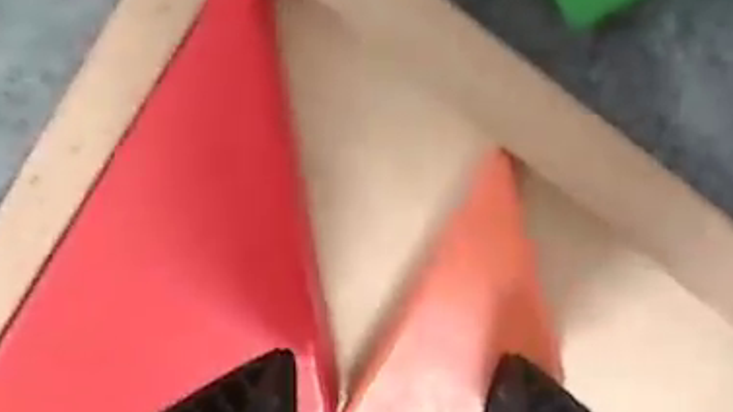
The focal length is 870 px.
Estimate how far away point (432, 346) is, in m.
0.13
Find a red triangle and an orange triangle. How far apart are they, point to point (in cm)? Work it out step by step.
Red triangle: at (179, 276), depth ≈ 13.4 cm
Orange triangle: at (473, 308), depth ≈ 12.8 cm
Offset in the image plane ≈ 4.4 cm
Depth offset = 13.4 - 12.8 = 0.6 cm
Distance = √(offset in the image plane² + depth offset²) = √(4.4² + 0.6²) = 4.4 cm
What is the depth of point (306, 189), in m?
0.13
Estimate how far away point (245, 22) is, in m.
0.12
